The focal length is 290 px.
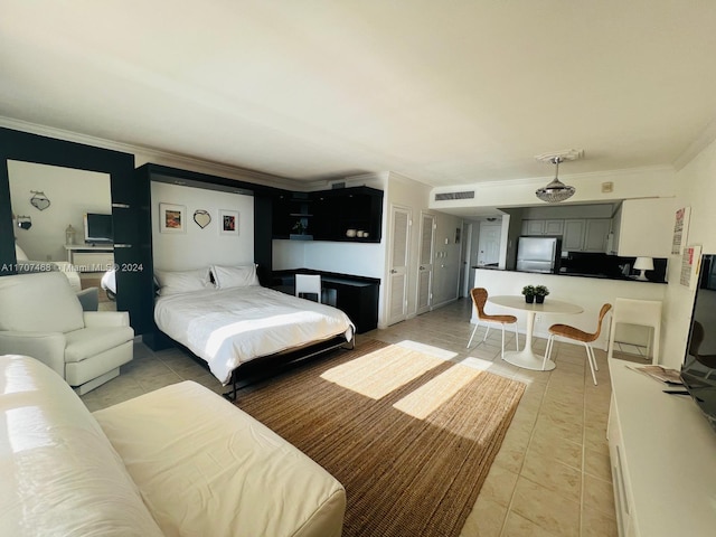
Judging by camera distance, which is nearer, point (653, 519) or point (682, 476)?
point (653, 519)

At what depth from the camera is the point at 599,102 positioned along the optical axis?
2078 millimetres

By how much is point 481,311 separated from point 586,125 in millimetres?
2354

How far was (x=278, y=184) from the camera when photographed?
543cm

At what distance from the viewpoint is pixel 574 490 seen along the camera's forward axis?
1.75 meters

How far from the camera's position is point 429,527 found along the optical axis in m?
1.50

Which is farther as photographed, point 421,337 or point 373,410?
point 421,337

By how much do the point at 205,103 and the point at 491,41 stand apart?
2.12 metres

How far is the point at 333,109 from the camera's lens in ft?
7.81

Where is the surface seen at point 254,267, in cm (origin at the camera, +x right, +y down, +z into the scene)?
(-171, -1, 482)

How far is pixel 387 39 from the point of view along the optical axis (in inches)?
60.6

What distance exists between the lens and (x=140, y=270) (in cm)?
372

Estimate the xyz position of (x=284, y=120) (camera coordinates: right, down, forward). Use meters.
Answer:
(-0.67, -1.35, 2.65)

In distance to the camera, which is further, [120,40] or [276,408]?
[276,408]

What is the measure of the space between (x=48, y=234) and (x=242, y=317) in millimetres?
2255

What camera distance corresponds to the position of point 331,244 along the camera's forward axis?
18.2ft

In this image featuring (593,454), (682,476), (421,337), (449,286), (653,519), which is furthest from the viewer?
(449,286)

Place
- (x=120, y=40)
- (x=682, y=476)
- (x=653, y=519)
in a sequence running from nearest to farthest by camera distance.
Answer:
(x=653, y=519)
(x=682, y=476)
(x=120, y=40)

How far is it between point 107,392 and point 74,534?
8.68 ft

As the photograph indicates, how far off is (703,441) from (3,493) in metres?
2.53

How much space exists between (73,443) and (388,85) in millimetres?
2404

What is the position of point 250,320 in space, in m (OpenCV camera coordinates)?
(-1.09, 0.53, 2.95)

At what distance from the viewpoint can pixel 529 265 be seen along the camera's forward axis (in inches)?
253
